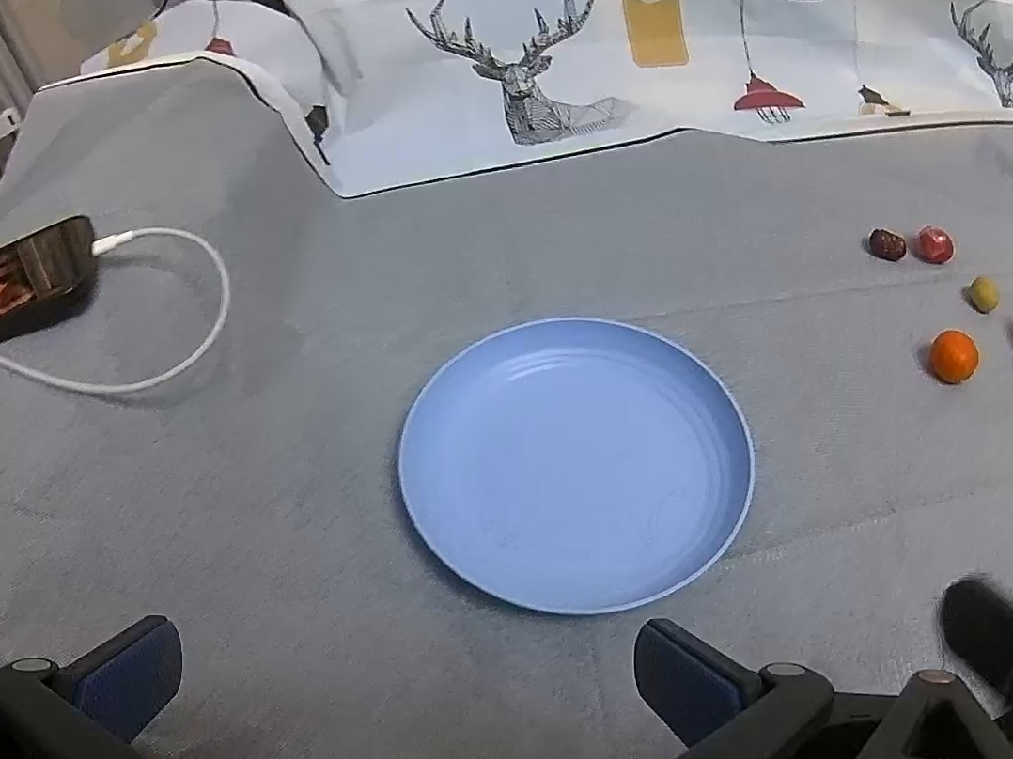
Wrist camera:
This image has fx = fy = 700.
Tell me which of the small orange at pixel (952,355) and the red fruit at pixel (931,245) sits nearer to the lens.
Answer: The small orange
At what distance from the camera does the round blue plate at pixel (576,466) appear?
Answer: 39.2 cm
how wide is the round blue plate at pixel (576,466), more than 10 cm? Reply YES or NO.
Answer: YES
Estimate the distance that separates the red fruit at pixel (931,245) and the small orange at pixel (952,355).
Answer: 12.4 cm
